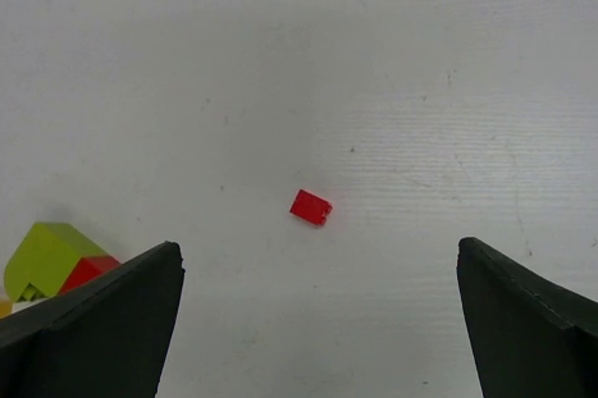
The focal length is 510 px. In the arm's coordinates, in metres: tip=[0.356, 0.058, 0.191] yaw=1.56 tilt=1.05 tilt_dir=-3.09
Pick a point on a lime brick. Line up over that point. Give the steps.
Lime brick: pixel (46, 256)
Going straight down, the gripper lands at: (362, 262)
Offset right in the image ~ -0.188 m
Offset up in the image ~ 0.006 m
Image right, in the arm's axes = (cos(yaw), sin(yaw)) = (cos(1.56), sin(1.56)) = (0.011, 1.000)
Image up, in the arm's axes = (-sin(yaw), cos(yaw)) = (-1.000, 0.011)
Move = offset right * image right + offset up * image up = -0.188 * (0.011, 1.000) + 0.006 * (-1.000, 0.011) = (-0.008, -0.188) m
New position = tip + move = (0.356, 0.058) + (-0.008, -0.188) = (0.348, -0.130) m
Length of the move = sqrt((-0.008)**2 + (-0.188)**2) = 0.188 m
Lined up before moving (within 0.02 m)? 0.188 >= 0.02, so no
